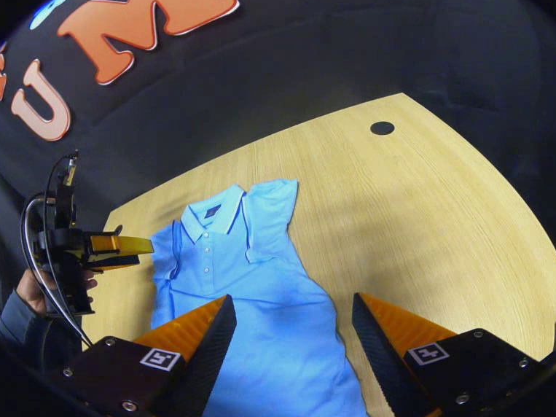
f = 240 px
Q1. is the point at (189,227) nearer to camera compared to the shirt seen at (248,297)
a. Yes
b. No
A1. b

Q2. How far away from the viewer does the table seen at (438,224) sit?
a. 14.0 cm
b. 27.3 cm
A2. b

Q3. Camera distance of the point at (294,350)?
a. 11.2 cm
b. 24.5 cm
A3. b

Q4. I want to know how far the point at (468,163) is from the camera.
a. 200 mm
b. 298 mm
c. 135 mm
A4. b

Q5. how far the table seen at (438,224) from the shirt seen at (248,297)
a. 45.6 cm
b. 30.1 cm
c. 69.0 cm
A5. b

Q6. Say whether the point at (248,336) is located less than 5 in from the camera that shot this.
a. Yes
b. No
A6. b

